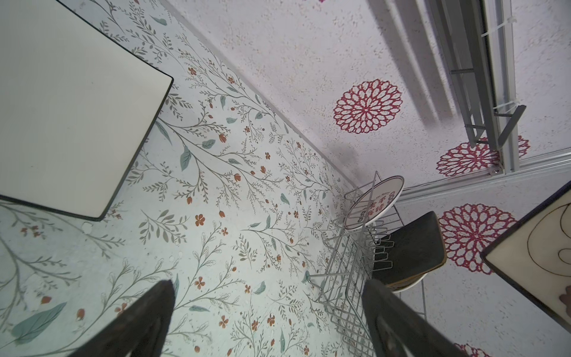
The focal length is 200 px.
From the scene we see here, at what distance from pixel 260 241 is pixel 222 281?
0.310 ft

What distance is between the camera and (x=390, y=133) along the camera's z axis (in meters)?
0.608

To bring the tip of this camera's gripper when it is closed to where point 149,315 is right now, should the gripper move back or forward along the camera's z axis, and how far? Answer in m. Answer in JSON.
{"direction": "back", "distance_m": 0.025}

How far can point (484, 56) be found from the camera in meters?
0.300

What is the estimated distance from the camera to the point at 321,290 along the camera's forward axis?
441 mm

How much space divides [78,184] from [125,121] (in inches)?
3.54

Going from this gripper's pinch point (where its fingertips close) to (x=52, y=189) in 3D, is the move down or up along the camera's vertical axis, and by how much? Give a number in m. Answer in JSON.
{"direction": "up", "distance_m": 0.039}

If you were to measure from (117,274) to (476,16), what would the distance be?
1.741ft

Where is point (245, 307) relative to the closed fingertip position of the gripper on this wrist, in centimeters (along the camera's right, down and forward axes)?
(-3.5, 13.6, 21.3)

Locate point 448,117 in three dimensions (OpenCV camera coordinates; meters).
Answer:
(0.486, -0.151, 0.536)

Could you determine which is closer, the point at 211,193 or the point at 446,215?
the point at 211,193

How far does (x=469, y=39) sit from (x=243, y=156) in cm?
38.4

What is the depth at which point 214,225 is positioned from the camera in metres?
0.312

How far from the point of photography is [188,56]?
37.7 centimetres

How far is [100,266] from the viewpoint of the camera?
0.208 meters

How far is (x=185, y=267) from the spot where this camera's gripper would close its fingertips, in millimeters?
211

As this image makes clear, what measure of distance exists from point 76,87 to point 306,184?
45.7cm

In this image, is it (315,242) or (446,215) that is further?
(446,215)

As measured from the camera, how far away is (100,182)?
0.227 m

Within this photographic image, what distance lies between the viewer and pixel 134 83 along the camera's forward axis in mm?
286

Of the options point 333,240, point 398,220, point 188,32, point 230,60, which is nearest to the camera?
point 188,32

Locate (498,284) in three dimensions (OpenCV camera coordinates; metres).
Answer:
(0.651, 0.283, 0.566)

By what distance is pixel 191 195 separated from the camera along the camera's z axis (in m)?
0.301

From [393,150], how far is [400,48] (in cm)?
32.0

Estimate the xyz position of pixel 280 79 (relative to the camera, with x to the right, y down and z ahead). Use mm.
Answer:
(31, -236, 513)

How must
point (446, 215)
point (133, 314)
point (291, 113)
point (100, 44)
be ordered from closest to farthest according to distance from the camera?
1. point (133, 314)
2. point (100, 44)
3. point (291, 113)
4. point (446, 215)

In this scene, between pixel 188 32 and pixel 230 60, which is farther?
pixel 230 60
